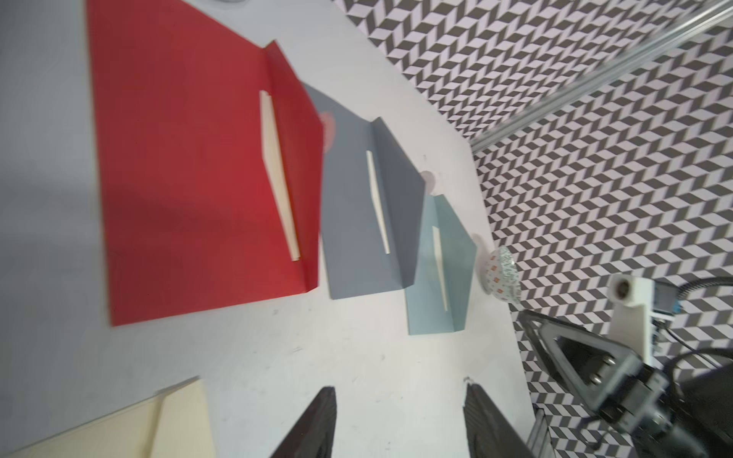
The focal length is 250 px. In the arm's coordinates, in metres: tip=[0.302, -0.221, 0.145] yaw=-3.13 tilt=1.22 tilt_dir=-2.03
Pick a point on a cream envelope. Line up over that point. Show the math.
Cream envelope: pixel (161, 428)
Going straight down, the gripper lands at: (236, 397)
Offset right in the image ~ -0.034 m
Offset up in the image ~ -0.014 m
Image right, in the arm's axes = (cos(yaw), sin(yaw)) = (cos(-3.13), sin(-3.13)) = (-1.000, -0.012)
Image up, in the arm's axes = (-sin(yaw), cos(yaw)) = (0.012, -1.000)
Move = offset right * image right + offset up * image up = -0.034 * (-1.000, -0.012) + (-0.014) * (0.012, -1.000) = (0.034, 0.014) m
Goal = tip + move = (0.302, -0.221) + (0.034, 0.014) = (0.336, -0.207) m
Distance to move = sqrt(0.034**2 + 0.014**2) = 0.037 m
Lined up to begin with (within 0.02 m)? 0.037 >= 0.02, so no
